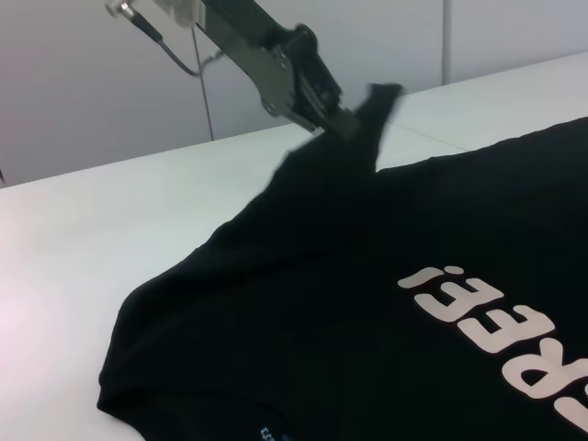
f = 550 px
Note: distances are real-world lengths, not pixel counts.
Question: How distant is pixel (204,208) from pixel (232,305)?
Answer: About 7.7 inches

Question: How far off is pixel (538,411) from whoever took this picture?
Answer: About 11.1 inches

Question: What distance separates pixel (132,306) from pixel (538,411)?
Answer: About 10.5 inches

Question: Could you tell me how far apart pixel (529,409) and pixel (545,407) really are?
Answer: About 0.3 inches

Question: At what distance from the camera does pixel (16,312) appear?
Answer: About 16.6 inches

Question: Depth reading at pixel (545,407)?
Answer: About 11.2 inches

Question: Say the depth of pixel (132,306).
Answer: About 15.6 inches

